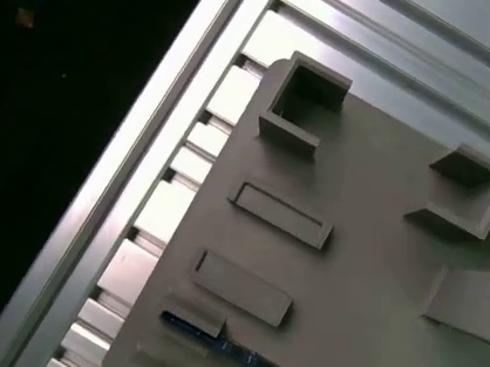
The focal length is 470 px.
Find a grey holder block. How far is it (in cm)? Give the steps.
Position in the image: (469, 178)
Edge pixels: (441, 234), (481, 155)
Size in the image = sqrt((481 - 441)**2 + (234 - 155)**2) = 89 px
Real size ~ 4.5 cm
Distance = focal length * real size / size in the image = 470 * 4.5 / 89 = 23.8 cm
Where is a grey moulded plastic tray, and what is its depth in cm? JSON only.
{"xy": [294, 279], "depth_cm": 26.0}
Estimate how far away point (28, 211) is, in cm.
104.3
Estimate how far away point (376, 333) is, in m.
0.260
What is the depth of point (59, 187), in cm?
104.7
